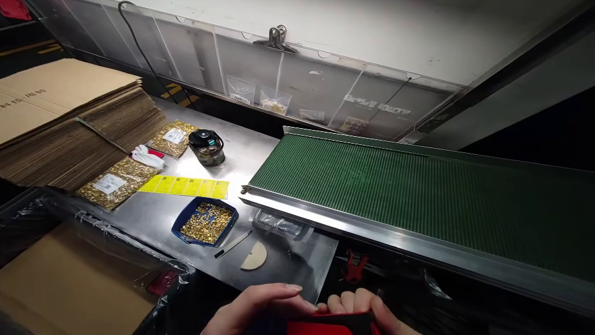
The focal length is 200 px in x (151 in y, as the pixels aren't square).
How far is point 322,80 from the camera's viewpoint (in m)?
0.544

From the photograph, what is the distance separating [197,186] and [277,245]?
39.4 centimetres

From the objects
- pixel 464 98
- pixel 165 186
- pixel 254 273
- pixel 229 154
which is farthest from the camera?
pixel 229 154

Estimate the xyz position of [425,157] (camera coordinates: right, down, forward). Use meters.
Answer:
(0.369, -0.042, 0.630)

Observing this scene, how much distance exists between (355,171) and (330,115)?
269 millimetres

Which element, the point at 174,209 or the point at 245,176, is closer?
the point at 174,209

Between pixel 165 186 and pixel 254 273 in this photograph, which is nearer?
pixel 254 273

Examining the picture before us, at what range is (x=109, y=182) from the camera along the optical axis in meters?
0.620

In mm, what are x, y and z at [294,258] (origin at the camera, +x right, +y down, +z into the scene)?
(-16, 377, 654)

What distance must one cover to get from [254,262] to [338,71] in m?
0.758

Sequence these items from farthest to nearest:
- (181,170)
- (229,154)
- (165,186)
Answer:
1. (181,170)
2. (229,154)
3. (165,186)

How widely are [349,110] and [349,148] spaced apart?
0.519 feet

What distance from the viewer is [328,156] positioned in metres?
0.634

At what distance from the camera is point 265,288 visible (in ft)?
0.647

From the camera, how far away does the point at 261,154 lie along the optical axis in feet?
2.784

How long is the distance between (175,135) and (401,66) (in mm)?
832

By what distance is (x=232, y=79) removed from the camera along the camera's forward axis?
0.637m

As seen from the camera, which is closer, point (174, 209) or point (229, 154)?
point (174, 209)

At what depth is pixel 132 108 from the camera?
616 millimetres

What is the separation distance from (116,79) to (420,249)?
1031 millimetres

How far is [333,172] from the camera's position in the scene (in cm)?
59.1

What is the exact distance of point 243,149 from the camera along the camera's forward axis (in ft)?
2.780

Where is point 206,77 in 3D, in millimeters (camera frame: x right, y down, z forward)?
(-348, -450, 674)
